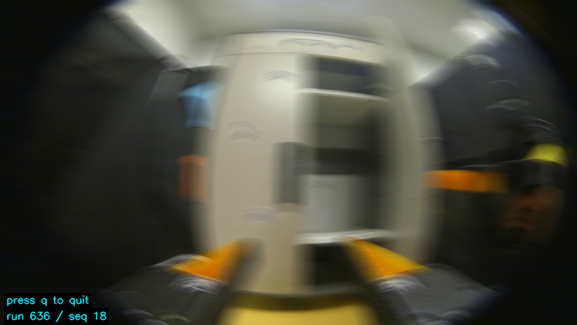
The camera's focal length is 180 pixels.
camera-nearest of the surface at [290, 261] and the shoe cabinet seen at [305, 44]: the surface at [290, 261]
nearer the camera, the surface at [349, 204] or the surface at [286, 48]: the surface at [286, 48]
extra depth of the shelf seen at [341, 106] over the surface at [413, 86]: 235 millimetres
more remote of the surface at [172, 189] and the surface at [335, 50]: the surface at [172, 189]
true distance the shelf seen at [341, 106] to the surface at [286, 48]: 271 millimetres
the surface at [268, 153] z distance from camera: 383 millimetres
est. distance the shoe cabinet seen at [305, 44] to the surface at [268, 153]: 410 millimetres
